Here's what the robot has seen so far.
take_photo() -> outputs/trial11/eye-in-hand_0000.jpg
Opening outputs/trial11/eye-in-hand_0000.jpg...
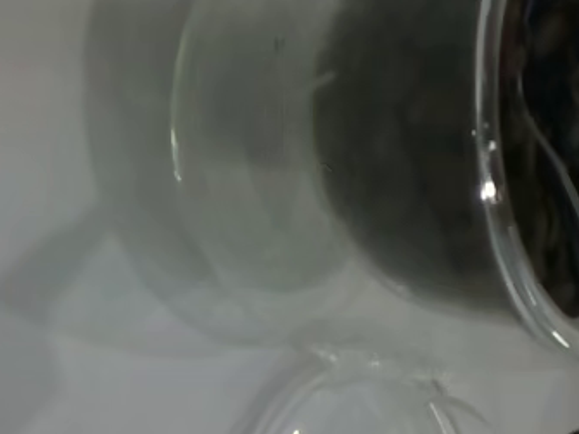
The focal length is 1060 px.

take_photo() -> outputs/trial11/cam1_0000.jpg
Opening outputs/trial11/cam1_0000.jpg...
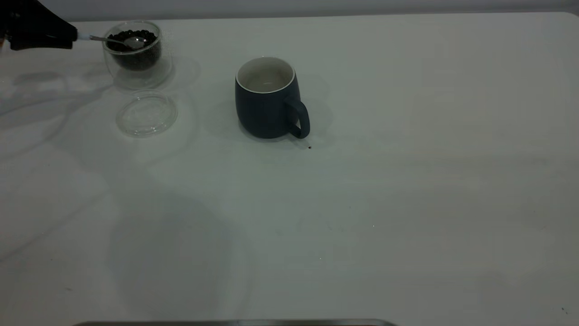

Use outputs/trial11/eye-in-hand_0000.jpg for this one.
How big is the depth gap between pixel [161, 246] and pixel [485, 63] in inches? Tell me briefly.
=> Pixel [161, 246] is 2.2 inches farther back.
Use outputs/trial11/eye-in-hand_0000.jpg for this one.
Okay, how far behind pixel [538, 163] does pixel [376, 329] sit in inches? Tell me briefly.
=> About 3.6 inches.
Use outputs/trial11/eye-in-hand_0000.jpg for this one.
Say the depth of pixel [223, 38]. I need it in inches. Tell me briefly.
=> Maybe 8.8 inches.
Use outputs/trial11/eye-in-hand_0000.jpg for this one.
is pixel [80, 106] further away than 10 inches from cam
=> nope
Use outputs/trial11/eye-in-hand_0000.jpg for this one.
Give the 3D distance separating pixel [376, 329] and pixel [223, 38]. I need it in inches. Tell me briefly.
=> Looks like 3.3 inches.
